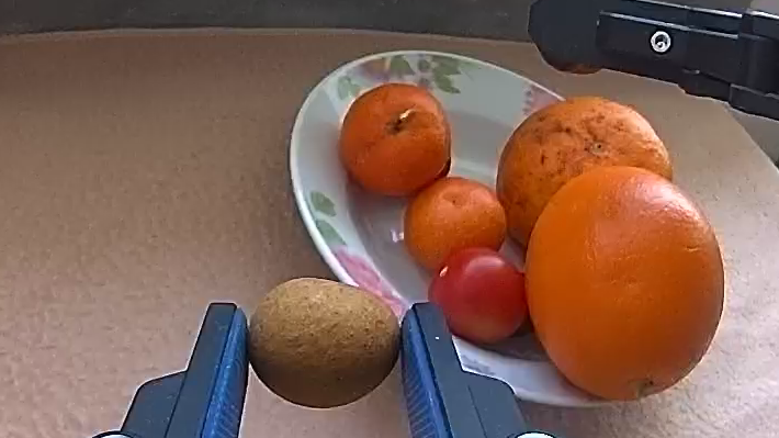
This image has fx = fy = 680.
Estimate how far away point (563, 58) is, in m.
0.17
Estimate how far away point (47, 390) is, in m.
0.17
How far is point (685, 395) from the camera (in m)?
0.24
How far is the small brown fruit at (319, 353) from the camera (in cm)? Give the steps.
Actual size ≈ 2.2 cm
Edges: (307, 405), (337, 284)
Apparent size = sqrt((337 - 307)^2 + (405 - 284)^2) = 125 px
Distance = focal length * actual size / apparent size = 680 * 2.2 / 125 = 12.0 cm
